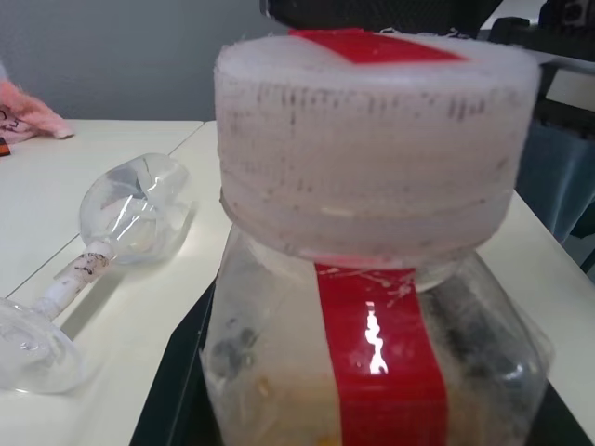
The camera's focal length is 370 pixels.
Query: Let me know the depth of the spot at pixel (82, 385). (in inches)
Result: Approximately 7.7 inches.
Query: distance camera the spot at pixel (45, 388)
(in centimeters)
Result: Approximately 19.2 centimeters.
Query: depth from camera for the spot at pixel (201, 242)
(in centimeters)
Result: Approximately 30.7 centimeters.
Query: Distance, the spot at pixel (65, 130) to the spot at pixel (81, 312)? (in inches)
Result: Approximately 18.7 inches.
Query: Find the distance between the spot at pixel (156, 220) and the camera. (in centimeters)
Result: Approximately 28.7 centimeters.
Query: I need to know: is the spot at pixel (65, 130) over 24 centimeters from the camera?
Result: Yes.
